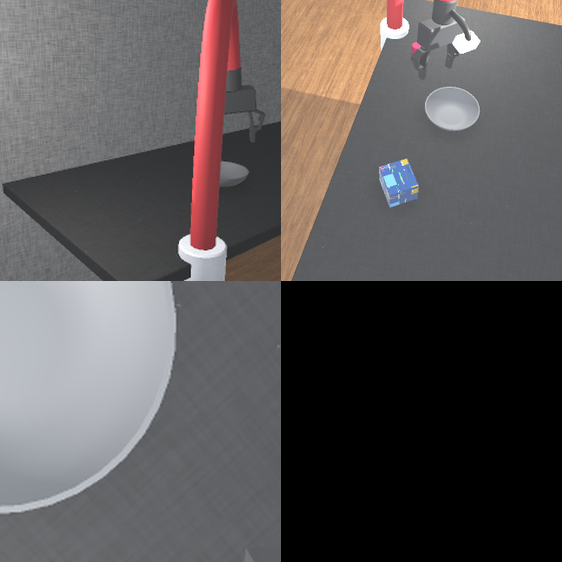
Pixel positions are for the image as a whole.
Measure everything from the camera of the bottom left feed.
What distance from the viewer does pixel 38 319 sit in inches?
9.31

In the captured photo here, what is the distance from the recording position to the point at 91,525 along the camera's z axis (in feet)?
0.861

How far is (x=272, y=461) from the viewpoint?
0.282 metres

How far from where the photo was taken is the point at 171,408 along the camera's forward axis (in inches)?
10.36
